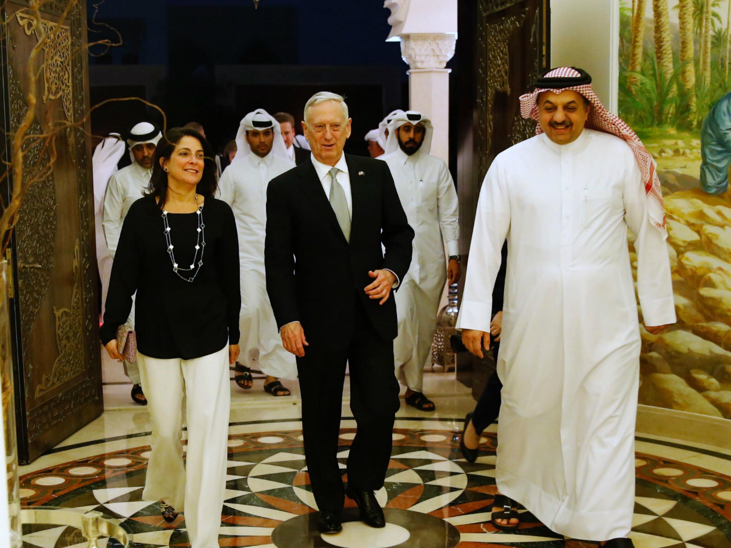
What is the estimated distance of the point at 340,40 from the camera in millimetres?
11719

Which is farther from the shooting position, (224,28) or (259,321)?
(224,28)

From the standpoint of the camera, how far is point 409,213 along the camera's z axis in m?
5.85

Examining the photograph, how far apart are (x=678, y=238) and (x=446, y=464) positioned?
178 cm

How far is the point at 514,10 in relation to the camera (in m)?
5.15

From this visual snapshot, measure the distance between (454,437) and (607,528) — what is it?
71.1 inches

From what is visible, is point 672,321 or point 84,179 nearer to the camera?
point 672,321

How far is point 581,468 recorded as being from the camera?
10.8 feet

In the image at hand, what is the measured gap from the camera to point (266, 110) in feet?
38.4

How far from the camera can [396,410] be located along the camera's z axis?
357cm

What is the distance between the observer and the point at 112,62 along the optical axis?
440 inches

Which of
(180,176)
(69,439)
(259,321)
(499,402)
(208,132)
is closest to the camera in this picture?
(180,176)

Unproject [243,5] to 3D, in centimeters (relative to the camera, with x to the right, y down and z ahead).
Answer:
(-154, -340, 1156)

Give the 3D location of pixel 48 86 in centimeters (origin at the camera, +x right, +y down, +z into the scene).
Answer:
(-151, -89, 436)

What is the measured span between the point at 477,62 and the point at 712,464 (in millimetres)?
2757

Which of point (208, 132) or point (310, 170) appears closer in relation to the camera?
point (310, 170)

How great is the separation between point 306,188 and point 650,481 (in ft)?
6.96

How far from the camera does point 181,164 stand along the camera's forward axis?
330 centimetres

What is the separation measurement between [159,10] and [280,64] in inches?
63.8

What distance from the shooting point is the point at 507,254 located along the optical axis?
373cm

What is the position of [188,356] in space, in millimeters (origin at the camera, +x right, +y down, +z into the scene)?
(-626, 292, 3223)

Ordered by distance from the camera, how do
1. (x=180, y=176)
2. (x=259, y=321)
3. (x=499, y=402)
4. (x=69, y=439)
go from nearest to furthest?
(x=180, y=176) → (x=499, y=402) → (x=69, y=439) → (x=259, y=321)

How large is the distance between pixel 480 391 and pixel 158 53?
7.30 m
